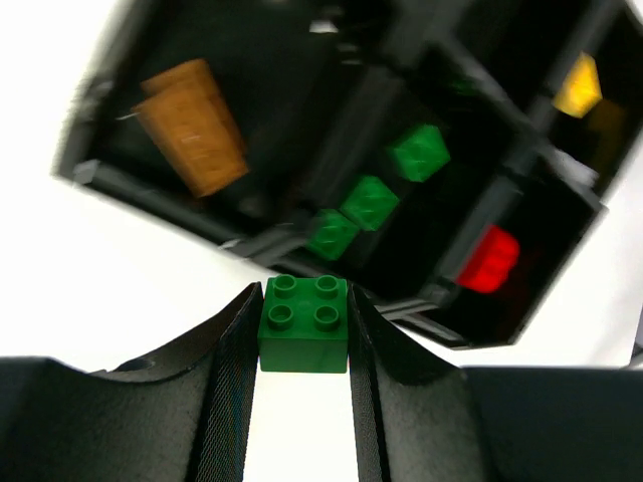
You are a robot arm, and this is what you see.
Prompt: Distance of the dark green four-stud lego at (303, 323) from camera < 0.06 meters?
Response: no

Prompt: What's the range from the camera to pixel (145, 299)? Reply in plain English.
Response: Its depth is about 0.280 meters.

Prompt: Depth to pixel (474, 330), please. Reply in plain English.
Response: Depth: 0.369 meters.

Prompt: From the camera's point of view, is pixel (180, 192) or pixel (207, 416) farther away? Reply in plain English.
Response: The farther one is pixel (180, 192).

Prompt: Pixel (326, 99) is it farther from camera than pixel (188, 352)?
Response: yes

